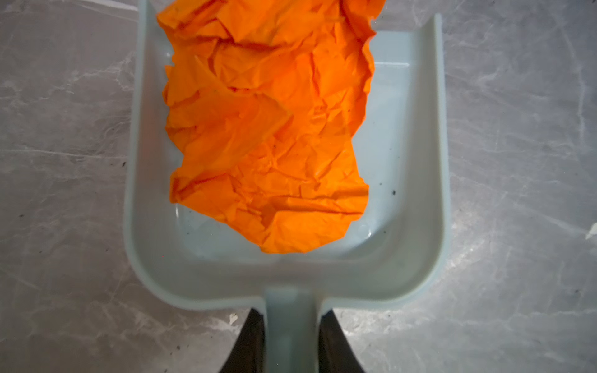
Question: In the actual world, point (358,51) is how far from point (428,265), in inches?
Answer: Around 3 in

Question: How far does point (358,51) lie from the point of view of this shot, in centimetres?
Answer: Around 9 cm

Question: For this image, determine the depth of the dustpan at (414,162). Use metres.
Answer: Around 0.10 m

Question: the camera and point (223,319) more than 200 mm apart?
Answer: No

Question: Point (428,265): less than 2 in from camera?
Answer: No

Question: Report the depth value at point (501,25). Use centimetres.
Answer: Around 14 cm

